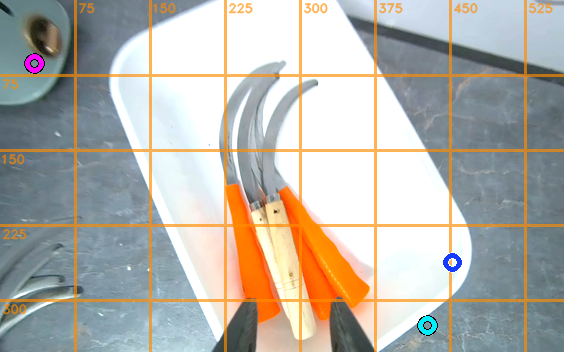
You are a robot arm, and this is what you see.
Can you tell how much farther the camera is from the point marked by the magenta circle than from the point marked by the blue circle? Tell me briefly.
Just about 52 mm.
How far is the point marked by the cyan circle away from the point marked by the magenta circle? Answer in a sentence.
I'd say 525 mm.
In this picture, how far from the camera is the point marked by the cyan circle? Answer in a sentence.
It's about 265 mm away.
